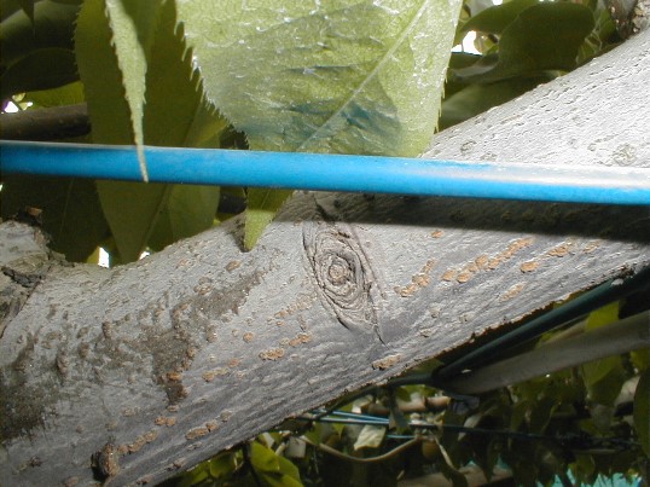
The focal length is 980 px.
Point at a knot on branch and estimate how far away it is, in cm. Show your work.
Location: (342, 276)
Endpoints: (317, 224), (369, 330)
Size in the image = √((369 − 317)² + (330 − 224)²) = 118 px
Real size ≈ 2.6 cm
Depth = focal length × real size / size in the image = 980 × 2.6 / 118 = 21.6 cm
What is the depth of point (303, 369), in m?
0.217
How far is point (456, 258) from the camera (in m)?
0.218
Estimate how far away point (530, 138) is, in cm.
22.0
